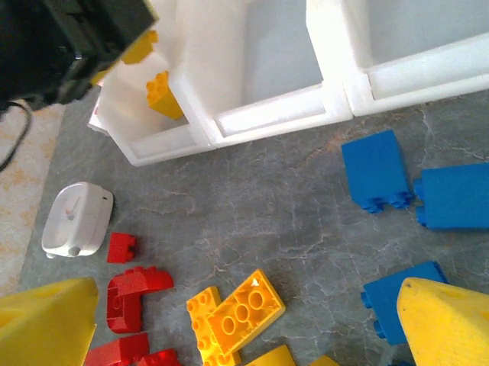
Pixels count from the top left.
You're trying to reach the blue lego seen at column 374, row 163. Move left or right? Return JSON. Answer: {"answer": "right"}
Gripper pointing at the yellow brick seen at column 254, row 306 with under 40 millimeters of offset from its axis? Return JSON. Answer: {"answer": false}
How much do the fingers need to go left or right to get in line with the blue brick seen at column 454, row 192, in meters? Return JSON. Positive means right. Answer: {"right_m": 0.106}
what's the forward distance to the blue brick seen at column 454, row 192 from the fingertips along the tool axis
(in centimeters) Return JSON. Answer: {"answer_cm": 6.6}
